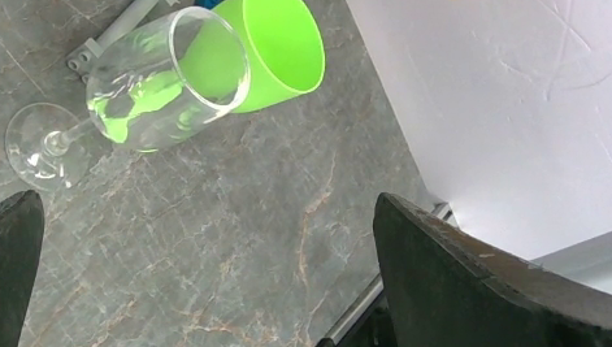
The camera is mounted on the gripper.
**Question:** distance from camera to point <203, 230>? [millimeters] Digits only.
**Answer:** 495

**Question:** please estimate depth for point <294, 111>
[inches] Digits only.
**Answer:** 25.6

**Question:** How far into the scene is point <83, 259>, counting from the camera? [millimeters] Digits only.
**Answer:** 395

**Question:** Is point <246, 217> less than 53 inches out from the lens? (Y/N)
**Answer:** Y

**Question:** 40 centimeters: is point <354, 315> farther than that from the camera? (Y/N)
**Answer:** Y

